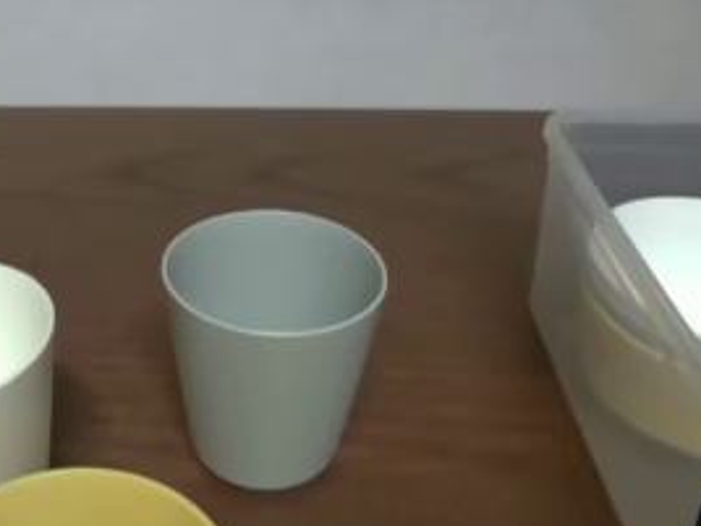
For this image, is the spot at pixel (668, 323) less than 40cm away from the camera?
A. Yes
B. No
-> A
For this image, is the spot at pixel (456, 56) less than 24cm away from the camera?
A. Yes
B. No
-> B
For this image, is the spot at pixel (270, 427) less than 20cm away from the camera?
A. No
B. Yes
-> A
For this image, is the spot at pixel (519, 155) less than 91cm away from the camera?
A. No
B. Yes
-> B
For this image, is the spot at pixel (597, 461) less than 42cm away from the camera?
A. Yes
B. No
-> A
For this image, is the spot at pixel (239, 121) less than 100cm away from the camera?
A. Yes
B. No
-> A
